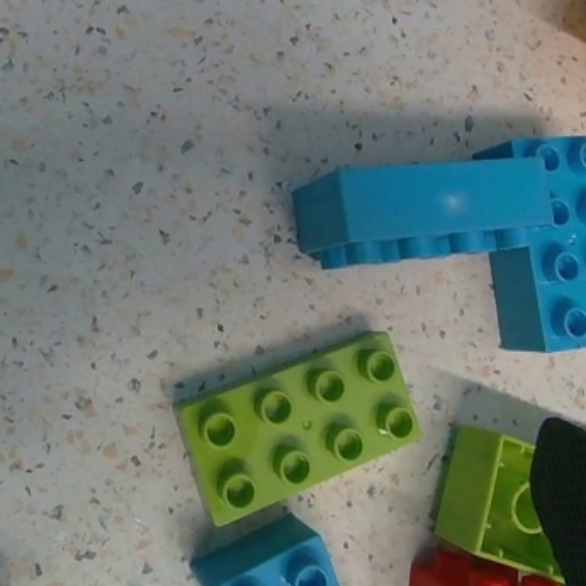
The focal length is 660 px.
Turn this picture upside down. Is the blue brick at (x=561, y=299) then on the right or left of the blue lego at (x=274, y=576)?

left

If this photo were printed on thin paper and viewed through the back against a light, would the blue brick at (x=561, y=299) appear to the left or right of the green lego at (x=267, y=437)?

left

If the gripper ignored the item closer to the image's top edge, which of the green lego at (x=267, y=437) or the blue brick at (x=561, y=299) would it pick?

the green lego

